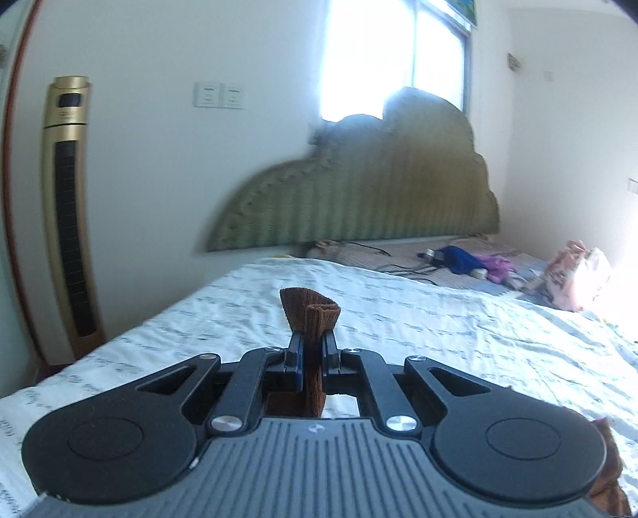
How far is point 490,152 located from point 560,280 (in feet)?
4.12

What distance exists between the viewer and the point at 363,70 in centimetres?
113.0

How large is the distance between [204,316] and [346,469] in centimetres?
52.3

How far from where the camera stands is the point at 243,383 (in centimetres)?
7.5

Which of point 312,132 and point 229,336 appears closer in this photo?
point 229,336

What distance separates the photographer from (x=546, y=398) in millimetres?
367

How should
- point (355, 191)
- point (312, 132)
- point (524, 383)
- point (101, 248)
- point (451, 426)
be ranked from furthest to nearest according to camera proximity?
point (355, 191) → point (312, 132) → point (101, 248) → point (524, 383) → point (451, 426)

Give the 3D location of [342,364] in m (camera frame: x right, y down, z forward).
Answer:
(0.009, 0.038, 0.102)

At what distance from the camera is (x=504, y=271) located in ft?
3.40

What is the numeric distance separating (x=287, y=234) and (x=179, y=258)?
39.7cm

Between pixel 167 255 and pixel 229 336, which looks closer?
pixel 229 336

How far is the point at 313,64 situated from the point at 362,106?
0.31 metres

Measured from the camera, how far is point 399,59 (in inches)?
47.38

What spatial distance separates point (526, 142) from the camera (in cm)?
183.3

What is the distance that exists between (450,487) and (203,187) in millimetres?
1005

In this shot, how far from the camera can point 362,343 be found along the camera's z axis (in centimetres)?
49.3

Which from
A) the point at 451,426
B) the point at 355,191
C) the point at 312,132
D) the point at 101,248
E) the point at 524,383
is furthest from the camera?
the point at 355,191

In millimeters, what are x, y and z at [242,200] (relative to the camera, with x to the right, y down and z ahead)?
(-255, -196, 960)

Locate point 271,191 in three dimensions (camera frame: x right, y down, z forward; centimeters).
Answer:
(-16.4, -23.4, 100.5)

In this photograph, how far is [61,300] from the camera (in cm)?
56.1

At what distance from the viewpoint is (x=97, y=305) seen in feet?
2.21

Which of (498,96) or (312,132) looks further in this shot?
(498,96)

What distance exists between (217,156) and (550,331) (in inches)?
43.63
